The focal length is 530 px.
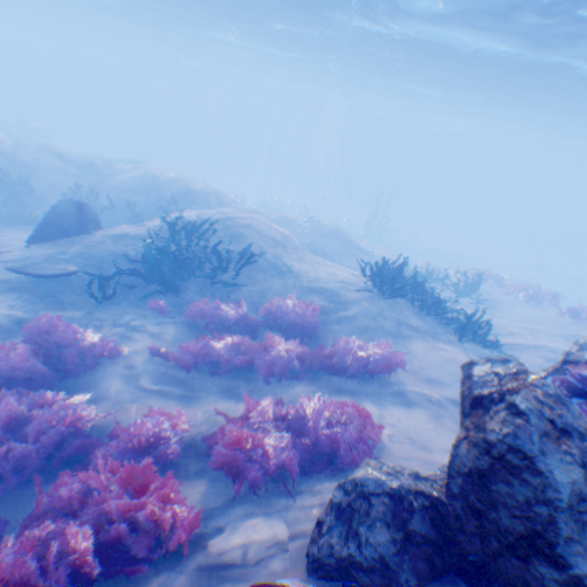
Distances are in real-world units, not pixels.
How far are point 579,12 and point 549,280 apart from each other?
2915 centimetres

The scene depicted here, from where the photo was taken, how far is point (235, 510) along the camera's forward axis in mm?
6001

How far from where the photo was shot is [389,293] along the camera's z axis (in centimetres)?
1283

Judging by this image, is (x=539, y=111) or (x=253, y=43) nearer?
(x=539, y=111)

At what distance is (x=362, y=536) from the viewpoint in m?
4.51

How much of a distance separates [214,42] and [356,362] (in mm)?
42322

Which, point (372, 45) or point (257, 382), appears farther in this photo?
point (372, 45)

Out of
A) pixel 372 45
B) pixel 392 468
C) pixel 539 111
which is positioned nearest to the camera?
pixel 392 468

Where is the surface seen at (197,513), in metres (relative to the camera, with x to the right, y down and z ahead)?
(-0.94, 2.22, 5.68)

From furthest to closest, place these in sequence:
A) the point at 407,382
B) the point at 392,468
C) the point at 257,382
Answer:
1. the point at 407,382
2. the point at 257,382
3. the point at 392,468

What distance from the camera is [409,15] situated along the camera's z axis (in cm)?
2360

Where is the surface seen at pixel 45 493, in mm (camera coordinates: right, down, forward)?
(-2568, 2077, 5990)

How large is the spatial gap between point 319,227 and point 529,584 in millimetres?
20606

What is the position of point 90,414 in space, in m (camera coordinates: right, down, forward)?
(-2.83, 1.67, 7.92)

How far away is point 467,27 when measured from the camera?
23043 millimetres

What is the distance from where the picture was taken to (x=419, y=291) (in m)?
13.2

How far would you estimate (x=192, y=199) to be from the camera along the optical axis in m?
21.9

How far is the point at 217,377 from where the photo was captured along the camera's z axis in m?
9.21

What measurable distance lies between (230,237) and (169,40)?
4399 cm

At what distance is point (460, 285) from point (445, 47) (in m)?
14.5

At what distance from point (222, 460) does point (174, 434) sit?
3.59 feet

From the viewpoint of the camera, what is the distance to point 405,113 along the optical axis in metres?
59.0

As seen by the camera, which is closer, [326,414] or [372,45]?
[326,414]
